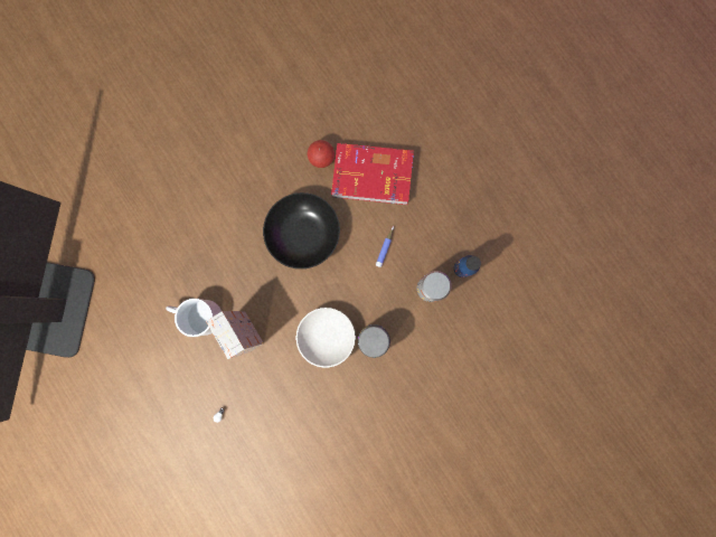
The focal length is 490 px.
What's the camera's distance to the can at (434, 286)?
Roughly 107 cm.
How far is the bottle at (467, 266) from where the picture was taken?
Roughly 107 cm.
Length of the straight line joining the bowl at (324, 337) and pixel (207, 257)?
Roughly 35 cm.
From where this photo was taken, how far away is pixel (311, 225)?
Roughly 121 cm.
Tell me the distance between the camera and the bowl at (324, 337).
Roughly 118 cm.
